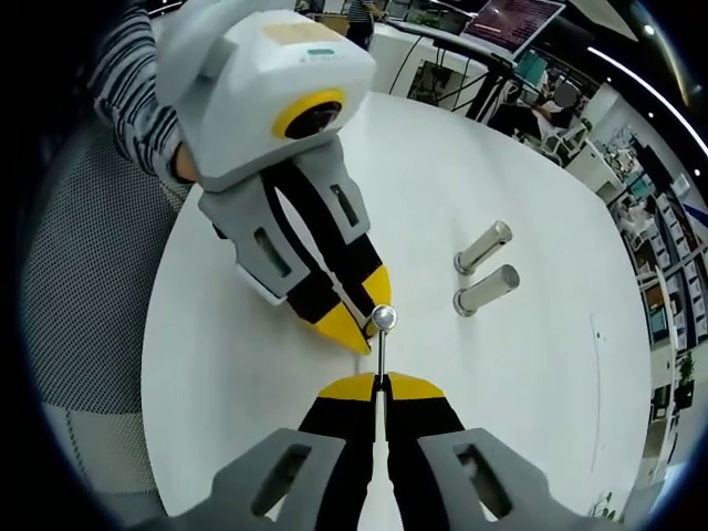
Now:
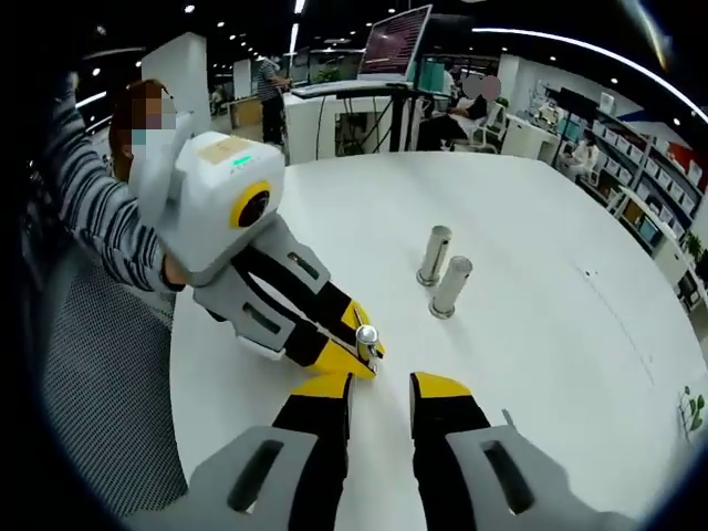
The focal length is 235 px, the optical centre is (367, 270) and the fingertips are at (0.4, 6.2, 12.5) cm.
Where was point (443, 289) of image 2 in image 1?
[478, 289]
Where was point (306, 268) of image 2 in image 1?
[346, 209]
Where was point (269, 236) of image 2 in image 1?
[318, 157]
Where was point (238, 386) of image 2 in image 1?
[221, 316]
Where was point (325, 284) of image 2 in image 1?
[361, 236]
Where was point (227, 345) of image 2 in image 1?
[223, 266]
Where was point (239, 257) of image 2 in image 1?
[272, 170]
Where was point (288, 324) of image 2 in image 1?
[301, 269]
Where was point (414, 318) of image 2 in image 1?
[436, 302]
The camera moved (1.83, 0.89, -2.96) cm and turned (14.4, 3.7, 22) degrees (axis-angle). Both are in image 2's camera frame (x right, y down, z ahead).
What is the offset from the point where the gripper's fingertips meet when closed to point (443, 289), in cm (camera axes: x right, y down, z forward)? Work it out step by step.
Same point in image 1: (478, 289)
Lens distortion: too large to triangulate
Depth by eye ≈ 19.9 cm
Right of the camera ≈ 6.7 cm
Down from the camera ≈ 1.7 cm
From the fingertips = (right, down, depth) - fingertips = (6.7, 1.7, 19.9) - (0.4, 6.2, 12.5) = (6.3, -4.5, 7.4) cm
Would the fingertips close on that exact spot? no
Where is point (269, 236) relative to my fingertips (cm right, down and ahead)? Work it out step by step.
Same point in image 1: (318, 157)
Lens distortion: too large to triangulate
Depth by eye ≈ 15.1 cm
Right of the camera ≈ -6.8 cm
Down from the camera ≈ -2.3 cm
From the fingertips = (right, down, depth) - fingertips = (-6.8, -2.3, 15.1) - (0.4, 6.2, 12.5) = (-7.2, -8.5, 2.6) cm
Would the fingertips close on that exact spot? no
